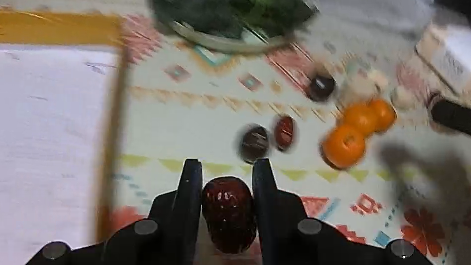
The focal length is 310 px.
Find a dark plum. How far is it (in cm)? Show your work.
Location: (254, 142)
Edge pixels: (237, 144), (269, 144)
Size in the image = 269 - 237 = 32 px
Real size ~ 2.3 cm
Distance from the camera = focal length * real size / size in the image = 310 * 2.3 / 32 = 22.3 cm
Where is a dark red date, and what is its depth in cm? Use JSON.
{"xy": [228, 215], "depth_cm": 10.0}
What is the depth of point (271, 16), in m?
0.33
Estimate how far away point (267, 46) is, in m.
0.33
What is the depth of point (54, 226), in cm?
15.8
